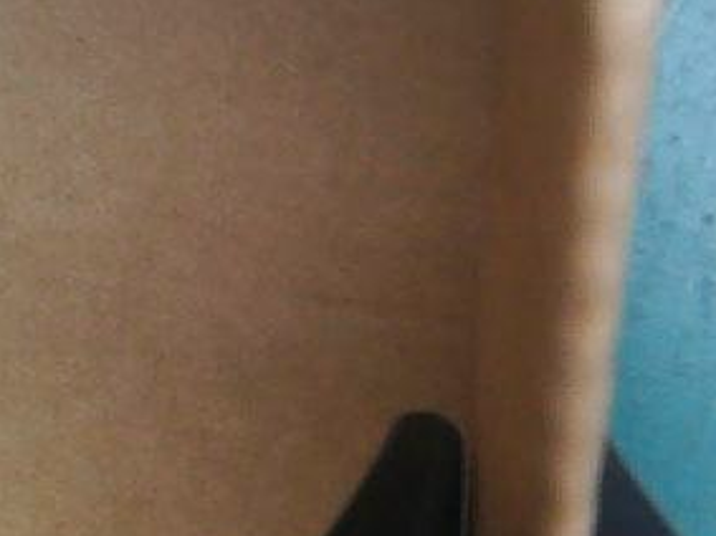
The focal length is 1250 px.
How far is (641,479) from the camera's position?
200mm

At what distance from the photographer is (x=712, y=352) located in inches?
7.77

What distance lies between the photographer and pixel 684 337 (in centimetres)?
19.8

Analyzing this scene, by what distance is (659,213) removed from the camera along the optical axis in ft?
0.65

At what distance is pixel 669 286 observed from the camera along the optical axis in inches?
7.80

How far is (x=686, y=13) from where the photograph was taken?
19.7 cm

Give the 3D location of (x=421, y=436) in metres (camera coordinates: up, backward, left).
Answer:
(-0.015, -0.114, -0.006)

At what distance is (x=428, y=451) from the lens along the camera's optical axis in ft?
0.36

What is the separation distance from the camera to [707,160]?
197 millimetres

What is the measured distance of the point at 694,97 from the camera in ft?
0.65
